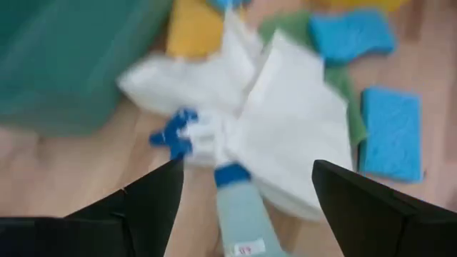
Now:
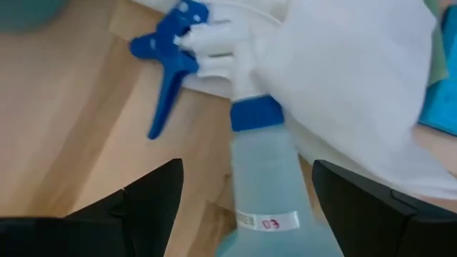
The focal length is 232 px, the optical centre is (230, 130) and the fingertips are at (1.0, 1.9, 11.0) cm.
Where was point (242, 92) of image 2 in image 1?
[220, 162]
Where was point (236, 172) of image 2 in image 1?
[221, 217]
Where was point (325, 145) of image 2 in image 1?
[280, 190]
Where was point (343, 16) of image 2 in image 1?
[281, 108]
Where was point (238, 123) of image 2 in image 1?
[219, 180]
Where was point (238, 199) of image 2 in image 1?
[223, 237]
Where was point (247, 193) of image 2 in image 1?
[228, 228]
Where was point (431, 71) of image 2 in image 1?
[351, 135]
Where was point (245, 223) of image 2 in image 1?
[229, 254]
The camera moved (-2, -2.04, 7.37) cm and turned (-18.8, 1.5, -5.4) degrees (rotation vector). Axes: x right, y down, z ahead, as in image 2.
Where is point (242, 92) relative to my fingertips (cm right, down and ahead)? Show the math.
Same point in image 1: (220, 162)
Lens distortion: small
Without the rotation = (220, 162) rotated by (18.8, -1.5, 5.4) degrees = (214, 84)
Shift in x = 214 − 242 = -28 px
Pixels from centre = 214 − 230 = -16 px
Depth = (focal length × move right − pixels from centre × move ahead) / shift = (232 × (-2) − (-16) × 7.37) / (-28) = (-464 − (-117.92)) / (-28) = -346.08 / (-28) = 12.4 cm
Right of the camera = (x − centre x) × depth / focal length = (242 − 230) × 12.4 / 232 = 0.6 cm
Down from the camera = (y − centre y) × depth / focal length = (92 − 130) × 12.4 / 232 = -2.0 cm
Offset = (right, down, depth) − fingertips = (0.6, -2.0, 12.4) − (1.0, 1.9, 11.0) = (-0.4, -3.9, 1.4) cm
If I closed now, would that point be between the fingertips? no
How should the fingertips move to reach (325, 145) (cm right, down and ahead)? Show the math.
Same point in image 1: (280, 190)
Lens distortion: small
Without the rotation = (280, 190) rotated by (18.8, -1.5, 5.4) degrees = (270, 117)
Shift in x = 270 − 325 = -55 px
Pixels from centre = 270 − 230 = 40 px
Depth = (focal length × move right − pixels from centre × move ahead) / shift = (232 × (-2) − 40 × 7.37) / (-55) = (-464 − 294.8) / (-55) = -758.8 / (-55) = 13.8 cm
Right of the camera = (x − centre x) × depth / focal length = (325 − 230) × 13.8 / 232 = 5.7 cm
Down from the camera = (y − centre y) × depth / focal length = (145 − 130) × 13.8 / 232 = 0.9 cm
Offset = (right, down, depth) − fingertips = (5.7, 0.9, 13.8) − (1.0, 1.9, 11.0) = (4.7, -1.0, 2.8) cm
If I closed now, would that point be between the fingertips? no
